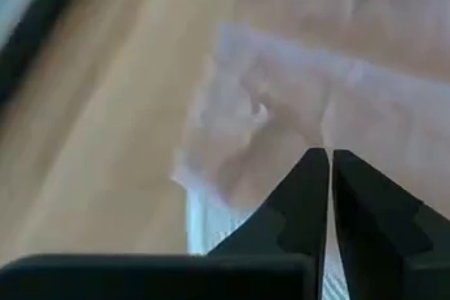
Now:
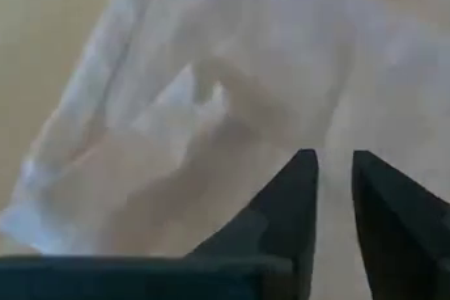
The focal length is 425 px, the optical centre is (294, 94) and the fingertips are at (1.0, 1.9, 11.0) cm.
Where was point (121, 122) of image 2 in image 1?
[217, 126]
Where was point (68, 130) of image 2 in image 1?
[193, 132]
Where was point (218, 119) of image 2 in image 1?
[265, 121]
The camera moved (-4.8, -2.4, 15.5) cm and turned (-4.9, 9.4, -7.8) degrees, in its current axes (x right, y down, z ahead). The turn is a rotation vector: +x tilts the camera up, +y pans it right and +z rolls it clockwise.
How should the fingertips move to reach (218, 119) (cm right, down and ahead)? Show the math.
Same point in image 1: (265, 121)
Lens distortion: small
Without the rotation = (265, 121) rotated by (4.9, -9.4, 7.8) degrees = (193, 76)
Parallax in y = 76 - 119 = -43 px
Pixels from centre = 76 - 94 = -18 px
Depth = (focal length * move down - pixels from centre * move ahead) / parallax = (425 * (-2.4) - (-18) * 15.5) / (-43) = (-1020 - (-279)) / (-43) = -741 / (-43) = 17.2 cm
Right of the camera = (x - centre x) * depth / focal length = (218 - 294) * 17.2 / 425 = -3.1 cm
Down from the camera = (y - centre y) * depth / focal length = (119 - 94) * 17.2 / 425 = 1.0 cm
Offset = (right, down, depth) - fingertips = (-3.1, 1.0, 17.2) - (1.0, 1.9, 11.0) = (-4.1, -0.9, 6.2) cm
Between the fingers? no
